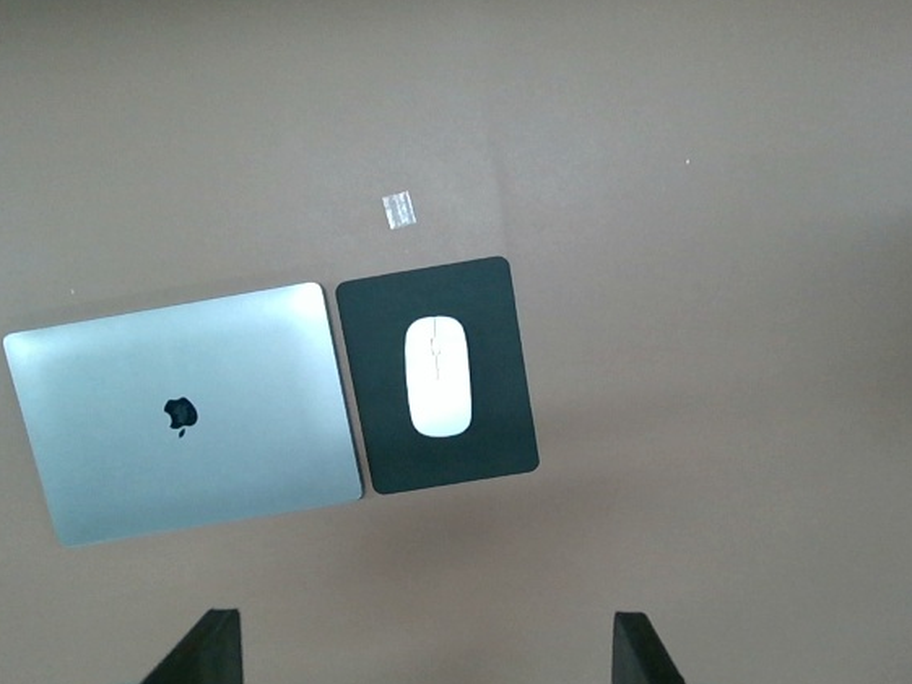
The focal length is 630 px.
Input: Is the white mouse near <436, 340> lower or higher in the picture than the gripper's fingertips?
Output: Higher
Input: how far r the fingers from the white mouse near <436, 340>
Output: Approximately 434 mm
